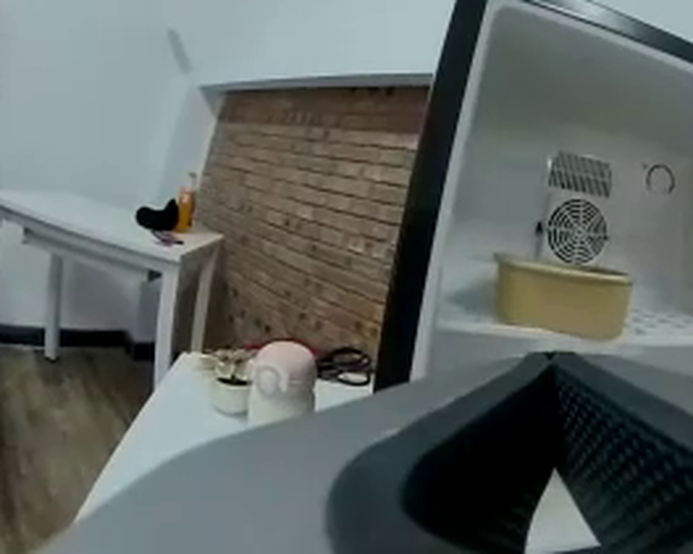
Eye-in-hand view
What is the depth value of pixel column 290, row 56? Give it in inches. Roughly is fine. about 59 inches
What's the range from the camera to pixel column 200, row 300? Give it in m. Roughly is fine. about 1.96 meters
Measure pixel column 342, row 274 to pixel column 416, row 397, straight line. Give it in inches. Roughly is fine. about 50 inches
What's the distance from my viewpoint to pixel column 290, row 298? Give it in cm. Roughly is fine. about 158 centimeters
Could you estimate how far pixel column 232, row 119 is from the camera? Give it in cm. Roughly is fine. about 207 centimeters
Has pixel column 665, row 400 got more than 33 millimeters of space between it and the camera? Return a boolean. true
